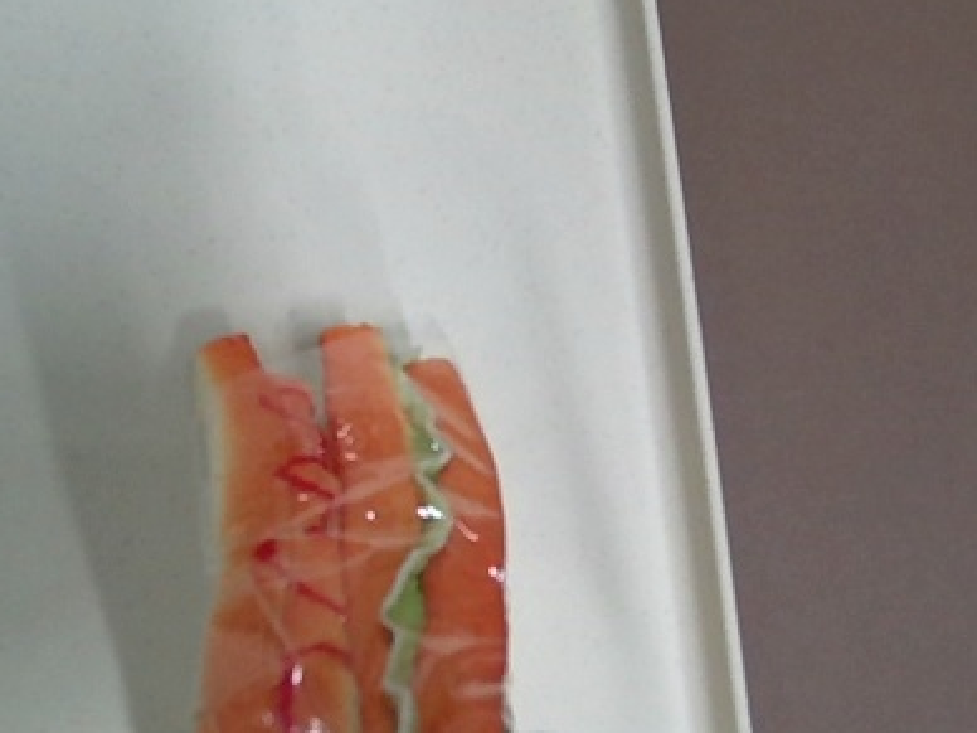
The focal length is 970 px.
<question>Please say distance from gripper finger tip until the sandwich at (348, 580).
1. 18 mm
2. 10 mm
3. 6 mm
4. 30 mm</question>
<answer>4</answer>
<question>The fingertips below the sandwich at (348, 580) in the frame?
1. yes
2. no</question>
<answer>1</answer>
